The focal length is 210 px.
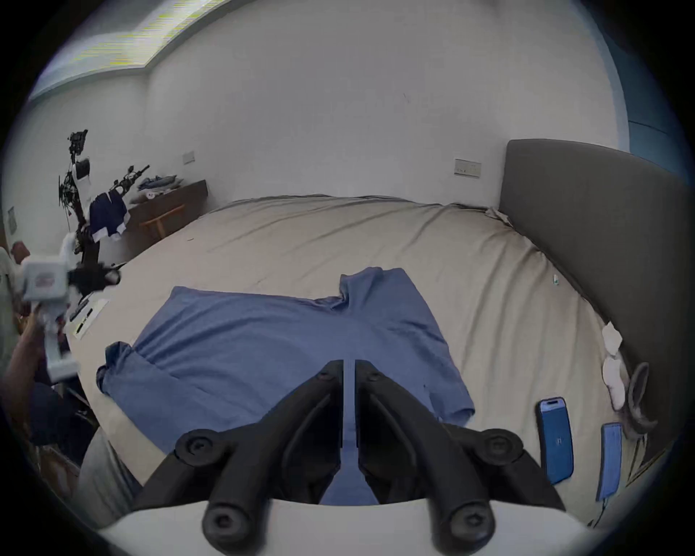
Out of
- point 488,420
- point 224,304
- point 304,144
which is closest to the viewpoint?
point 488,420

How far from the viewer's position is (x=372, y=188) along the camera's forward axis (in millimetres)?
1221

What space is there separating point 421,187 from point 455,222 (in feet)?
1.384

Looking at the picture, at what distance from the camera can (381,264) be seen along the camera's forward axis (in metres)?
0.543

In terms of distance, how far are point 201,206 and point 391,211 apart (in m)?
1.604

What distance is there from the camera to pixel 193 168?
132.3 cm

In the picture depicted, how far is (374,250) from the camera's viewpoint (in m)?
0.612

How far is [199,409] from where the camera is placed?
210 mm

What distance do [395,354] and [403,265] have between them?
287 mm

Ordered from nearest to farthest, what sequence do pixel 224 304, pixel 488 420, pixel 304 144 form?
1. pixel 488 420
2. pixel 224 304
3. pixel 304 144

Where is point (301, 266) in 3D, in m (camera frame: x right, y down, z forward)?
(-0.123, -0.033, 0.546)

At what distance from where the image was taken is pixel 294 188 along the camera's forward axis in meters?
1.319

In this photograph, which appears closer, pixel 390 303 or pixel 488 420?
pixel 488 420

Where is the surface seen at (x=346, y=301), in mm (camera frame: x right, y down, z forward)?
(-2, 46, 417)

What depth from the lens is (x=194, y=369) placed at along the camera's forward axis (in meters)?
0.268

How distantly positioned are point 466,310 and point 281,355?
0.369 meters

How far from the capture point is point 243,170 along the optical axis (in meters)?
1.293

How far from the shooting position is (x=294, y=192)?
1339mm

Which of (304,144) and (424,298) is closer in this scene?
(424,298)

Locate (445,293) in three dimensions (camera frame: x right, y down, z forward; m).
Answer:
(0.221, 0.034, 0.432)

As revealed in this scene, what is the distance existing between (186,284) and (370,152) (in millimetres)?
1162

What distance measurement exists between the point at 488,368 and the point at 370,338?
0.211 meters

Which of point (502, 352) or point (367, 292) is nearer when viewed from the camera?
point (502, 352)
